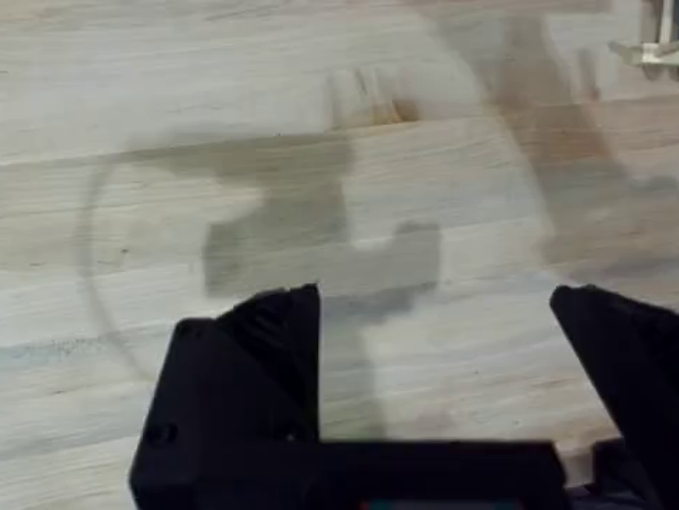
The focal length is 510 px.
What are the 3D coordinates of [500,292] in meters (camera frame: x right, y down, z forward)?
(0.143, 0.034, 0.467)

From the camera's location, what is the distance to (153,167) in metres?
0.399

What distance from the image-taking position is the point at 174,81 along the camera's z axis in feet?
1.291

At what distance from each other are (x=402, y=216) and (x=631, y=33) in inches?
10.01

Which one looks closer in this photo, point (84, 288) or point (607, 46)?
point (84, 288)

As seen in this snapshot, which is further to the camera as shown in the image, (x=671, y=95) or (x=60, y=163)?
(x=671, y=95)

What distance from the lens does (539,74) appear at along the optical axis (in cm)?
44.7

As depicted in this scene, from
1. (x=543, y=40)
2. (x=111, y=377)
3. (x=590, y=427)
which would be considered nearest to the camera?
(x=111, y=377)

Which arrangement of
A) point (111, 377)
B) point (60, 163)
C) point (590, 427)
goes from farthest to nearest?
point (590, 427)
point (111, 377)
point (60, 163)

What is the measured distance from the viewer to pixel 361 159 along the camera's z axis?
1.405 ft

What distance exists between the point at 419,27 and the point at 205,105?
0.184 metres

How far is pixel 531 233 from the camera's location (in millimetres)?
465

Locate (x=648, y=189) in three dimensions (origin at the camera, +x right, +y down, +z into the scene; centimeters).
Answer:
(28.1, -6.0, 48.1)

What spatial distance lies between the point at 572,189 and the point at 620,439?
0.248 meters

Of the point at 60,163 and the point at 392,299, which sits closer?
the point at 60,163

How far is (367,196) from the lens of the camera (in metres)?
0.433

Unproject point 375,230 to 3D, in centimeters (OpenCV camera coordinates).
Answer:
(3.0, -2.1, 43.8)

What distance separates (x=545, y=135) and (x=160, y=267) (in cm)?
34.5

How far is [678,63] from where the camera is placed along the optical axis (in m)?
0.464

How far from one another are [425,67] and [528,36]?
94 mm

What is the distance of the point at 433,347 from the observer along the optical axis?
0.462 metres

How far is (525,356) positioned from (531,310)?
0.043 meters

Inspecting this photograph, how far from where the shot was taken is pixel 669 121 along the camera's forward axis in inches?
18.72
